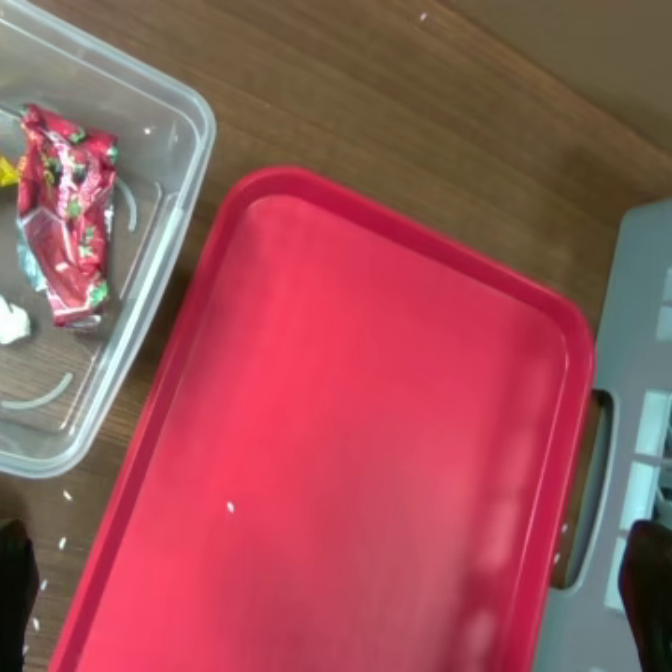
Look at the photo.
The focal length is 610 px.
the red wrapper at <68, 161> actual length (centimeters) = 11.0
